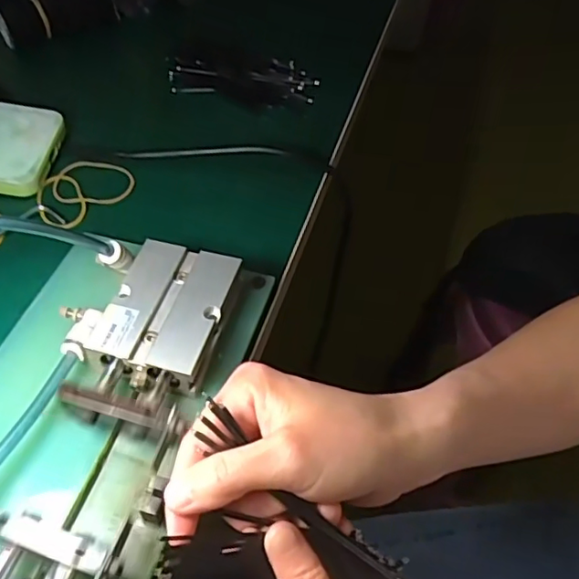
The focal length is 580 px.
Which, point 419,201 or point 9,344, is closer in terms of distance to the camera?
point 9,344

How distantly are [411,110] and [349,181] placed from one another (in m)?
0.117

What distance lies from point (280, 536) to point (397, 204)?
62.7 centimetres

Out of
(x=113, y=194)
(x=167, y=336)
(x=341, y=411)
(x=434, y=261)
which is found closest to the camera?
(x=341, y=411)

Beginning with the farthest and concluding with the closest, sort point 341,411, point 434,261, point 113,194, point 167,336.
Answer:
point 434,261 → point 113,194 → point 167,336 → point 341,411

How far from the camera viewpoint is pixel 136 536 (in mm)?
225

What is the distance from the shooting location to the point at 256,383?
0.244m

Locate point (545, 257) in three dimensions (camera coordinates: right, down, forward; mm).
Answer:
(301, -36, 722)

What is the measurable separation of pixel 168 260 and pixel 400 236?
57.5 centimetres

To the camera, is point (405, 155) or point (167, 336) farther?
point (405, 155)

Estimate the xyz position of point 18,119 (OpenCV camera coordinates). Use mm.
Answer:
(-187, -117, 389)

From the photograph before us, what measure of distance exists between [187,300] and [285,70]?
0.257 m

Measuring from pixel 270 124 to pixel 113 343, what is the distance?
0.772 ft

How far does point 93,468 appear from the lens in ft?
0.807

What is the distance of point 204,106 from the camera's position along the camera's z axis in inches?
17.84

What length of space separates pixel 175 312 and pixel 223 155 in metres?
0.149

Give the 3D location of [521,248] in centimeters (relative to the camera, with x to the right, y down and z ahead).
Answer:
(27.5, -4.7, 72.7)

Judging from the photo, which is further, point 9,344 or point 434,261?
point 434,261

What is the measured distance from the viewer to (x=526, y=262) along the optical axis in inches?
28.50

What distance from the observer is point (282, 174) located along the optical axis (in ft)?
1.268

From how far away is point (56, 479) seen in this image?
0.240 metres

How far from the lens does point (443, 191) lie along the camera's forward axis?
786 millimetres

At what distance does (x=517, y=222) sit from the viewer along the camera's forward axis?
2.430ft
